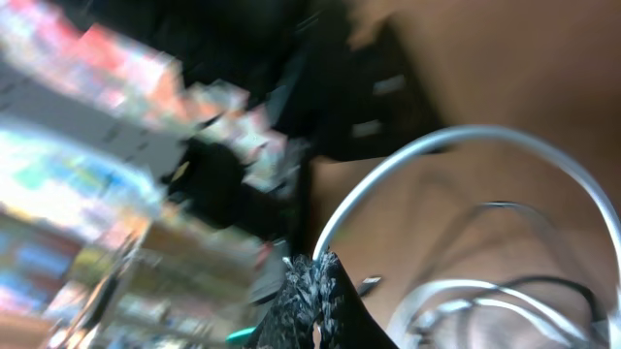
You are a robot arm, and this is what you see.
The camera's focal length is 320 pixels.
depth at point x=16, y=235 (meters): 1.740
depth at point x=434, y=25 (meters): 0.393
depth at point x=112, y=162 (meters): 0.304
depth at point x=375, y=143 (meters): 0.148
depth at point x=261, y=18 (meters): 0.136
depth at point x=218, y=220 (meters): 0.350
